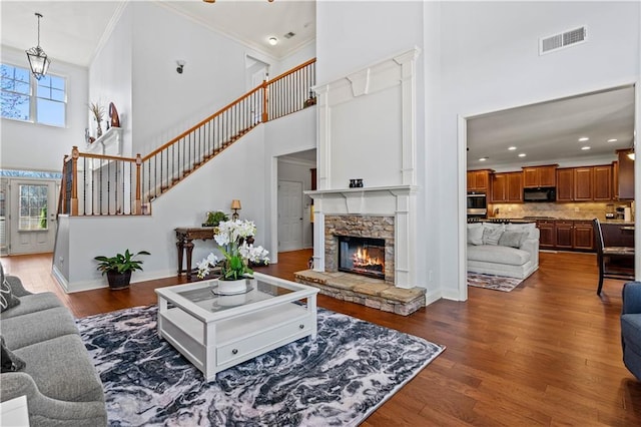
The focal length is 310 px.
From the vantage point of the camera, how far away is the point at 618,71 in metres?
2.99

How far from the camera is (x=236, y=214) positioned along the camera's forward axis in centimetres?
644

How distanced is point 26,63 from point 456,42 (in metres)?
10.8

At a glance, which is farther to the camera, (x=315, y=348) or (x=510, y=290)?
(x=510, y=290)

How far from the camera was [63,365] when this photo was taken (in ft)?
4.77

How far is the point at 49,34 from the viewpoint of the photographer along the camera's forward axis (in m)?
7.39

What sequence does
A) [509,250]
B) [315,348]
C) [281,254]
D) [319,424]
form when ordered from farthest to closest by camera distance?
[281,254] > [509,250] > [315,348] > [319,424]

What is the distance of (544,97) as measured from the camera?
341 cm

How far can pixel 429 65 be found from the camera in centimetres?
408

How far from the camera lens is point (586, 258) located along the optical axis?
7641 mm

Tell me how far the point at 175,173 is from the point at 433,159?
5297mm

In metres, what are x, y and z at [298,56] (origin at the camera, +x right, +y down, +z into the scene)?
(-0.61, -4.42, 8.72)

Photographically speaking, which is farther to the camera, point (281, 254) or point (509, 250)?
point (281, 254)

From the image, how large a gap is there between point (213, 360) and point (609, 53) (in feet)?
14.8

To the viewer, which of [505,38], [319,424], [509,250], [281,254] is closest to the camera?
[319,424]

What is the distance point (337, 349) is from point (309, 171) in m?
7.37

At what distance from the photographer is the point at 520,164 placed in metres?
10.2

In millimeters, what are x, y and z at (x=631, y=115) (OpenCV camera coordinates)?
(5377, -1688, 5352)

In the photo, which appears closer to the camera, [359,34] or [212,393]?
[212,393]

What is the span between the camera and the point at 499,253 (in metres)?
5.61

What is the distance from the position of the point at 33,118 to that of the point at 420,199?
1043 centimetres

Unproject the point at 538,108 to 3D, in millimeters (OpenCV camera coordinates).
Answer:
(3461, -1663, 4918)

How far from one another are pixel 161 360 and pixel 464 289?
3614mm
